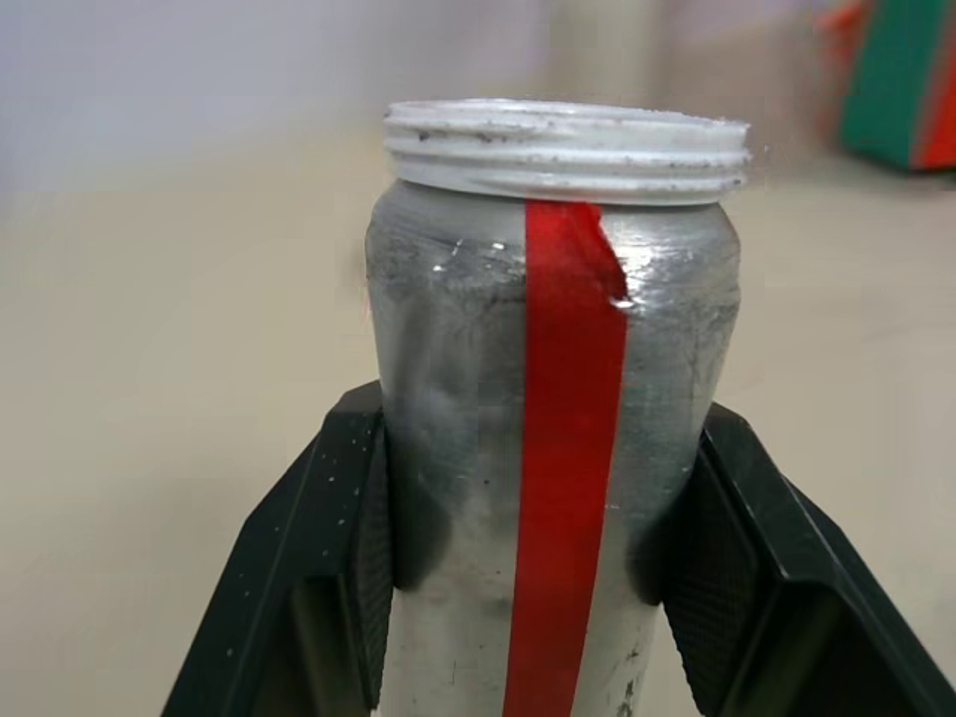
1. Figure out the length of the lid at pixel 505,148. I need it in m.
Estimated 0.039 m.
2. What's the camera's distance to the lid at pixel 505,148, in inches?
Around 2.3 in.
